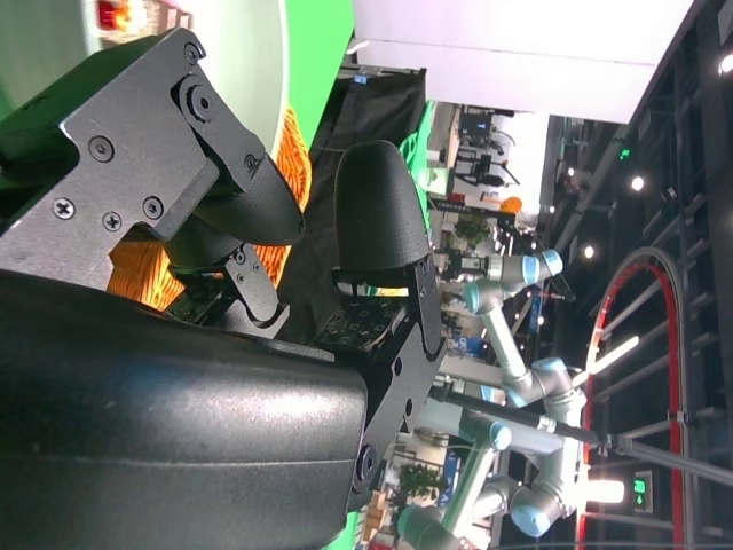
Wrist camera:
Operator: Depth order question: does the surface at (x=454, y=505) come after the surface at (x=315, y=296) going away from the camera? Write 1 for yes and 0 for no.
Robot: 1
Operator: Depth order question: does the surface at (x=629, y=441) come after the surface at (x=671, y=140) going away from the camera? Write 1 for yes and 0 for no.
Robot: 0
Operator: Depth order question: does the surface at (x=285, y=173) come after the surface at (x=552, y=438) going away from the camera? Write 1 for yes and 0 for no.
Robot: 0
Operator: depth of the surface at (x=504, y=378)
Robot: 1.70 meters
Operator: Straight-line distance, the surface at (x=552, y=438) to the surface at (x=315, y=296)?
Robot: 1.14 meters
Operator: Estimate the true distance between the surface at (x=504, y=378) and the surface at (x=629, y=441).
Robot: 0.82 meters
